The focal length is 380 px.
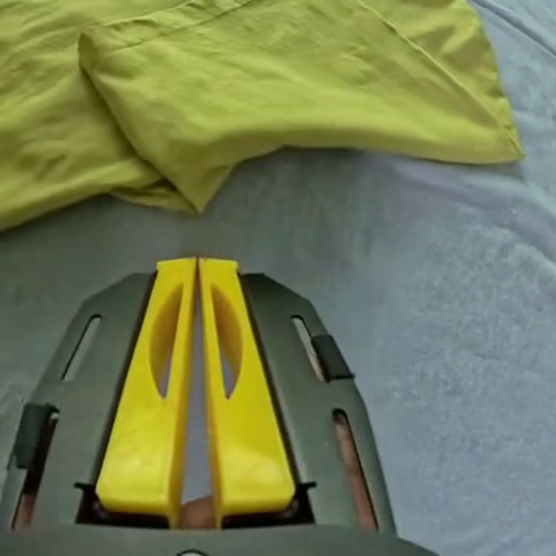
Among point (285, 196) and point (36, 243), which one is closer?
point (36, 243)

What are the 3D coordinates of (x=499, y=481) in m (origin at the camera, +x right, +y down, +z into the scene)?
(0.174, 0.149, 0.245)

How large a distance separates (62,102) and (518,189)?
382 mm

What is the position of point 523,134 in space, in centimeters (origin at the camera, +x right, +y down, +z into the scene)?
(26.2, -14.4, 34.6)

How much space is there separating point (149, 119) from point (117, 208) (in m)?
0.060

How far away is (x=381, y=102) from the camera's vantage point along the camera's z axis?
0.290 metres

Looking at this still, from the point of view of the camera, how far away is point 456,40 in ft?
1.141

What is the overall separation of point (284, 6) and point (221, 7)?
5.9 centimetres

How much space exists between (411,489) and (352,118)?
25.4 centimetres

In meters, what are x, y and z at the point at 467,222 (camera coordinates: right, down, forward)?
(0.152, -0.043, 0.289)

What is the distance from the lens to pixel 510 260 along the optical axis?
0.293 m

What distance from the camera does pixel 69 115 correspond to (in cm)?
21.4

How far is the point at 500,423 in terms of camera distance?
256 mm

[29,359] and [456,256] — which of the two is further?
[456,256]

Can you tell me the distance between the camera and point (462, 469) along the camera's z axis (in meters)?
0.239

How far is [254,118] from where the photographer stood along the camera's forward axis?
9.25 inches

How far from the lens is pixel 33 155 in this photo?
20.0 cm

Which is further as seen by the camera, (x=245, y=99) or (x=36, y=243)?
(x=245, y=99)

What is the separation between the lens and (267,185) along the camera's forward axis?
0.816 feet

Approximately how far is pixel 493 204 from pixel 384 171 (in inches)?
4.29

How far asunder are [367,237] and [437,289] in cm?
6.4
